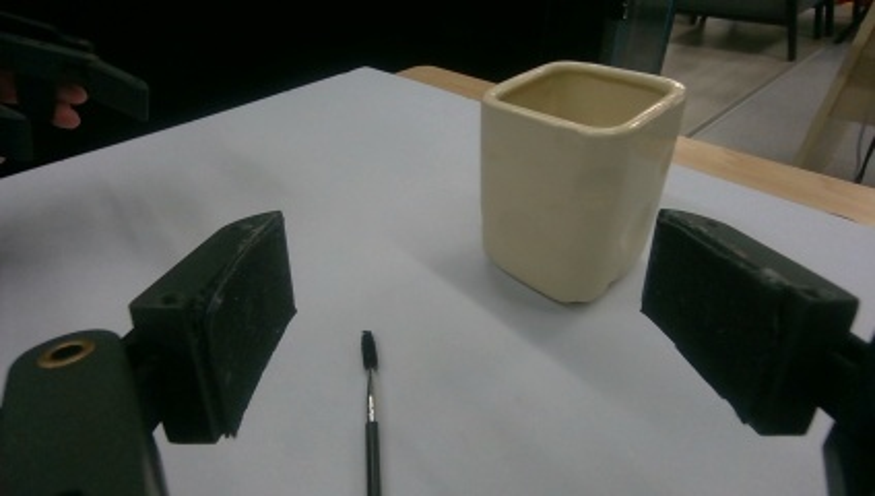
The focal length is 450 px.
Compared to 13 cm, is the cup at (570, 238) wider?
No
The pen at (368, 346) is how far from the camera?
Approximately 23.8 cm
